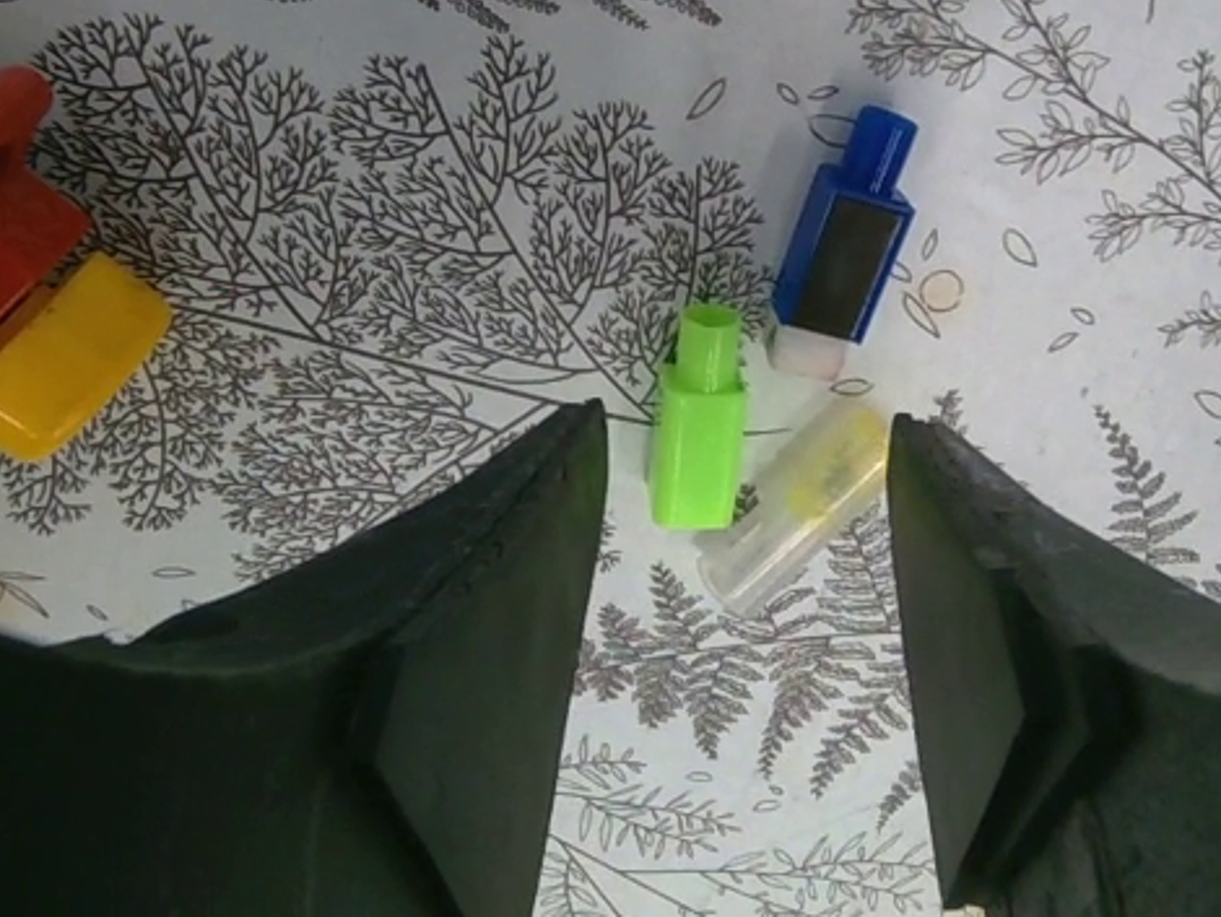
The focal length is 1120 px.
In a top-to-bottom list of what's in the photo, would the bright green pen cap at (700, 427) be placed after the dark blue pen cap at (843, 242)?
(A) no (B) yes
-> (B) yes
If you were aiming the camera, would you swing it right or left to put the dark blue pen cap at (843, 242) dead centre?
(A) left (B) right
-> (B) right
